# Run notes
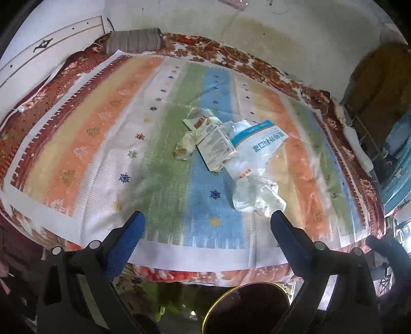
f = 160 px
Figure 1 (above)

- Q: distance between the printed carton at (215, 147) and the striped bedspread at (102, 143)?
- 26.8 cm.
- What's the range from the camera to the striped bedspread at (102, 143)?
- 30.7 cm.
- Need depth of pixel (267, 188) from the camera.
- 27.0 cm.
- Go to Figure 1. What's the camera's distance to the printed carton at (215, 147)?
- 34.5 cm.
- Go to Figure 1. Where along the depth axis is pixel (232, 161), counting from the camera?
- 33.5 cm.
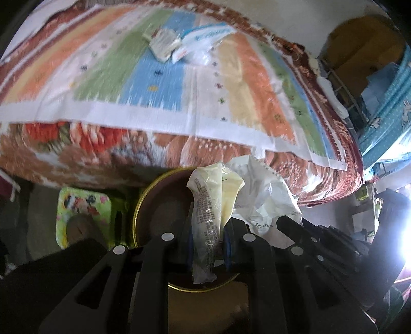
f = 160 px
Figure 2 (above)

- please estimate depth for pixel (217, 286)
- 23.7 cm.
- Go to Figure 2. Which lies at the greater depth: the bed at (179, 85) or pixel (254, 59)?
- Pixel (254, 59).
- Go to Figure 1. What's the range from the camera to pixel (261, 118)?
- 54.7 cm.
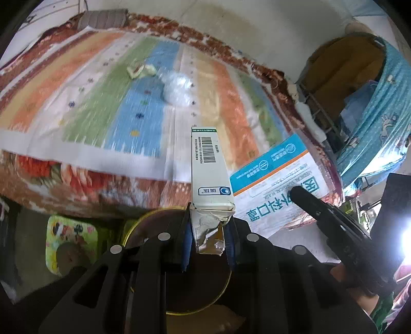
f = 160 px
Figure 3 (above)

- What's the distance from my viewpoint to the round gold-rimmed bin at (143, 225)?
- 28.6 cm.
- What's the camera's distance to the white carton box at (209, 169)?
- 10.4 cm.
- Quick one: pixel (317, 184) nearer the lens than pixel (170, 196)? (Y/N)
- Y.
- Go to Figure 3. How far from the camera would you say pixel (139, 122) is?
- 32.1 cm.
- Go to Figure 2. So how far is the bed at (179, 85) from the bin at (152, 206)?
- 24.7 cm.
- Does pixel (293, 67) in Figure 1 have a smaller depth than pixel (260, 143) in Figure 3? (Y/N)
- N.
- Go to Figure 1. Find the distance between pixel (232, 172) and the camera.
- 33.3 cm.
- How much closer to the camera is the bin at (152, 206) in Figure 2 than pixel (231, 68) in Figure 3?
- 59.0 cm.
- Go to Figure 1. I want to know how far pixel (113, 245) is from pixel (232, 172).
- 28.6 cm.
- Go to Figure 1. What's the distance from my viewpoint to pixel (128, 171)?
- 29.6 cm.
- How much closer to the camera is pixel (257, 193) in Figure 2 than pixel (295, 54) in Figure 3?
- 81.6 cm.
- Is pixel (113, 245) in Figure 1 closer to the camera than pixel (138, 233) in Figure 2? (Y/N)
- Y.
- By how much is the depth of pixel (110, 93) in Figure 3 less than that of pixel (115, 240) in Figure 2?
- 13.5 cm.
